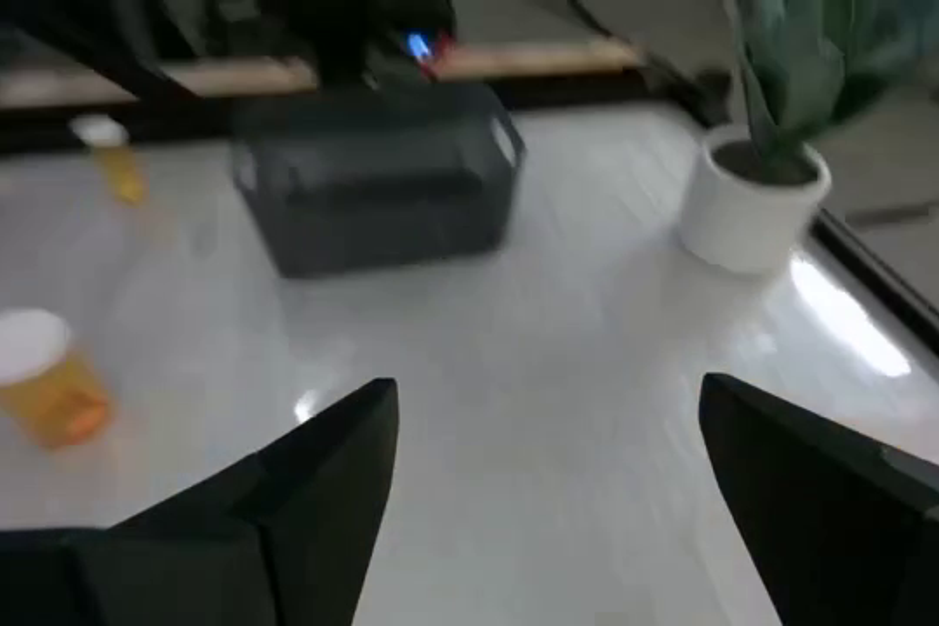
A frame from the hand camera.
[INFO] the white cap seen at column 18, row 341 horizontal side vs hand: Left.
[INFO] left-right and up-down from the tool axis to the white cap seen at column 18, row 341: 25.4 centimeters left; 5.6 centimeters down.
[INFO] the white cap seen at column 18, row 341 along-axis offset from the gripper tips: 15.7 centimeters.
